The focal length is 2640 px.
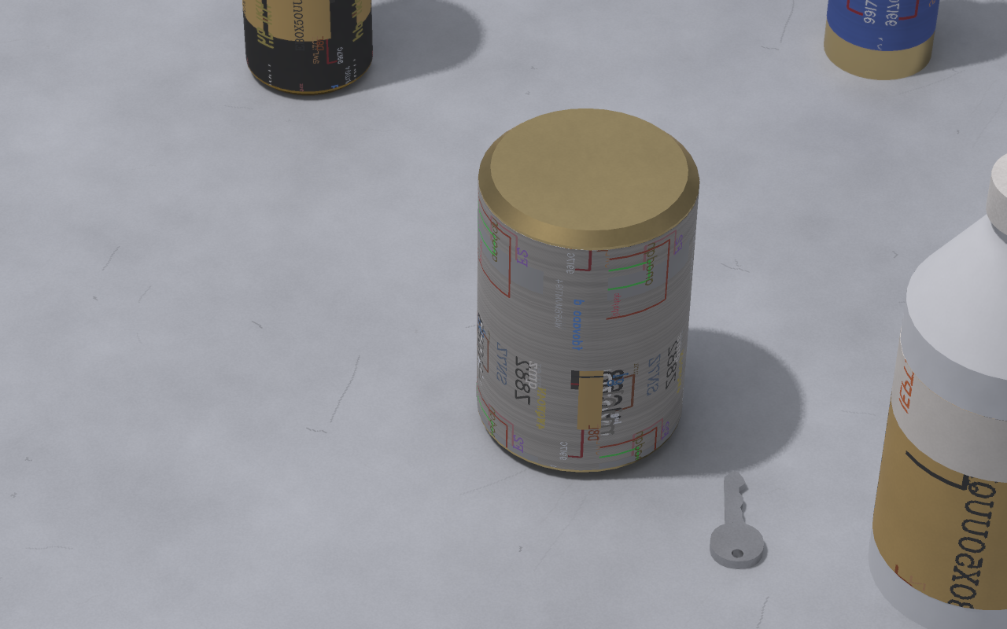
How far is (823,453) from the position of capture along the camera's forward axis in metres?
0.936

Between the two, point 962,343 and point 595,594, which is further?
point 595,594

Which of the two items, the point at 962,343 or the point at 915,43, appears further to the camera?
the point at 915,43

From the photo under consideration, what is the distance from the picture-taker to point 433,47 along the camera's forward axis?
111.9 centimetres

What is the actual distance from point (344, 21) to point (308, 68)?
0.082ft

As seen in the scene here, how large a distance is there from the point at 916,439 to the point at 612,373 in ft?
0.370

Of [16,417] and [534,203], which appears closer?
[534,203]

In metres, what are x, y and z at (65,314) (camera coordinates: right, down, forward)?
(-0.164, 0.000, 0.987)

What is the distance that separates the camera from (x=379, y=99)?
3.578ft

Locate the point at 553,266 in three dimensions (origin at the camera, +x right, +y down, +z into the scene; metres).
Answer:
(0.016, -0.016, 0.862)

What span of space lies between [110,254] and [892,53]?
33.4cm

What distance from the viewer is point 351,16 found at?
1071mm

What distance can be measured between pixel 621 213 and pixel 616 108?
0.233 metres

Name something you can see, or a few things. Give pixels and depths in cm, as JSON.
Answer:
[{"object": "can", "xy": [584, 288], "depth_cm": 86.6}]

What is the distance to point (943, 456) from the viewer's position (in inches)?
32.48

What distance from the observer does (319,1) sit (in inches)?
41.62

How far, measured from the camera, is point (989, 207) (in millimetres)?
791

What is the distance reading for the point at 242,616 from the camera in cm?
87.5
